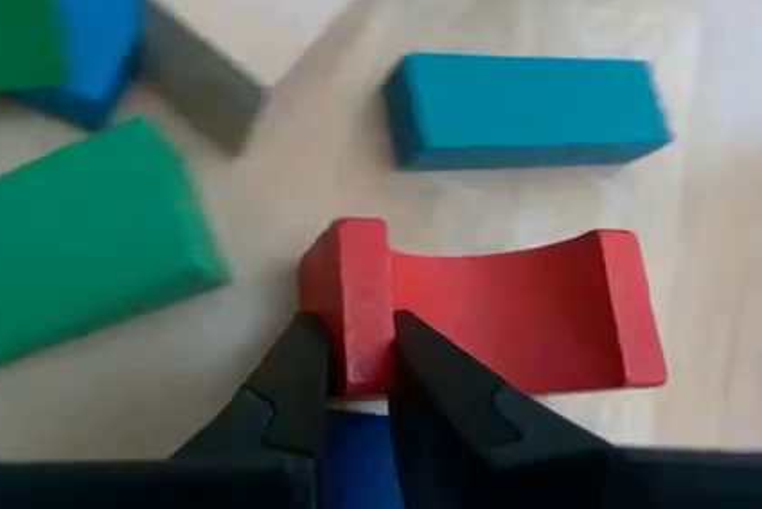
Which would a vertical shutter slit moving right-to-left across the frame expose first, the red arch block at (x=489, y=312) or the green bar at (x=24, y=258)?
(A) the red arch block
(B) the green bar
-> (A)
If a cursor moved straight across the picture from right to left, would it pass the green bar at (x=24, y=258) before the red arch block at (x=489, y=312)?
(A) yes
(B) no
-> (B)
